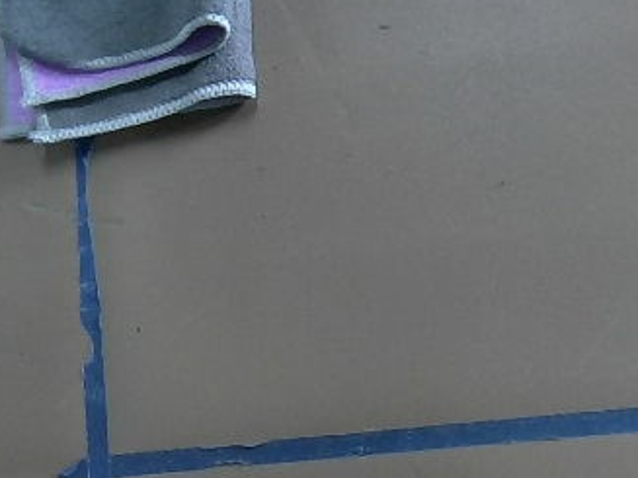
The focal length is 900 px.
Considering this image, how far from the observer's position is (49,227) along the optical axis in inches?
16.20

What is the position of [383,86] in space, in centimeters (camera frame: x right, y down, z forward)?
(2.8, -6.6, 39.5)

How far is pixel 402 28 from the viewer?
15.69 inches

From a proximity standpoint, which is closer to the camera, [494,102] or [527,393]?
[527,393]

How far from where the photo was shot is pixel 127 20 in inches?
16.02

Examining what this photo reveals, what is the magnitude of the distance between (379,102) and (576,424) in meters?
0.159

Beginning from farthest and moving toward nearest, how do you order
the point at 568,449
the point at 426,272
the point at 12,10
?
the point at 12,10
the point at 426,272
the point at 568,449

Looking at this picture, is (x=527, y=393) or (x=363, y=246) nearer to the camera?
(x=527, y=393)

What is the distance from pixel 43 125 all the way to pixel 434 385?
20.5 centimetres

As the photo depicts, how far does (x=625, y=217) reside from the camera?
1.201 feet

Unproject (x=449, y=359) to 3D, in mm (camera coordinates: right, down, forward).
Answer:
(54, 50, 368)

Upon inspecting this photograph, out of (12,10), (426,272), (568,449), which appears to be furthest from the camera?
(12,10)

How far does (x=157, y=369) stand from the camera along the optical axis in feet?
1.279

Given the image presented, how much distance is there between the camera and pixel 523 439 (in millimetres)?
356

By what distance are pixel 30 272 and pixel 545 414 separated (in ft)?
0.764

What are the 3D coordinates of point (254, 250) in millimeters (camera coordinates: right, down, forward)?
(-28, 5, 392)

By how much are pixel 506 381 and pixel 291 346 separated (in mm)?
91

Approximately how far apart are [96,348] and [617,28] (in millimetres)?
262

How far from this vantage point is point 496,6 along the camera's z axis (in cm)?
39.3

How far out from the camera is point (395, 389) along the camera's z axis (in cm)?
37.0

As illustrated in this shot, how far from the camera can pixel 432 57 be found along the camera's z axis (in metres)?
0.394

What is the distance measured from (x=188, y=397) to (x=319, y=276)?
0.076 m
